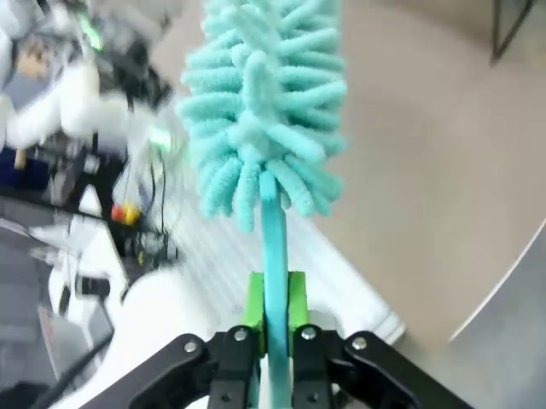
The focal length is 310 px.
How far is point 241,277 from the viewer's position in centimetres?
74.6

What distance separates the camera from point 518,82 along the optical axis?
360 millimetres

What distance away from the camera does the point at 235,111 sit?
0.108 metres

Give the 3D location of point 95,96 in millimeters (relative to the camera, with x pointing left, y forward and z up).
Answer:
(513, 745, 330)

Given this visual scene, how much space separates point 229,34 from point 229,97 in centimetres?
2.7

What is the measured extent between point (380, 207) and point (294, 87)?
1.296 ft

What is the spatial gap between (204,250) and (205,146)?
745mm

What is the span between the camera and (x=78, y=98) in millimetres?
694

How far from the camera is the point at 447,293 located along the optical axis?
1.263ft

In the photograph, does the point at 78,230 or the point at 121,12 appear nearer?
the point at 78,230

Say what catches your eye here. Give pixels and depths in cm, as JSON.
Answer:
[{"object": "fluffy duster", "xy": [265, 112], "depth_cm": 10.1}]

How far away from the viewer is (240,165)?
0.110 metres

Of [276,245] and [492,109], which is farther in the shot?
[492,109]

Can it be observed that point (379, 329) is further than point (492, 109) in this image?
Yes

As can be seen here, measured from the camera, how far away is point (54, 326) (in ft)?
2.539

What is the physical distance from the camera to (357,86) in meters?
0.518

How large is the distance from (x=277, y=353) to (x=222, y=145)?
0.279 feet

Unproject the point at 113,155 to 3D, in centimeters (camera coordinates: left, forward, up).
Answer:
(125.9, 216.8, 43.5)
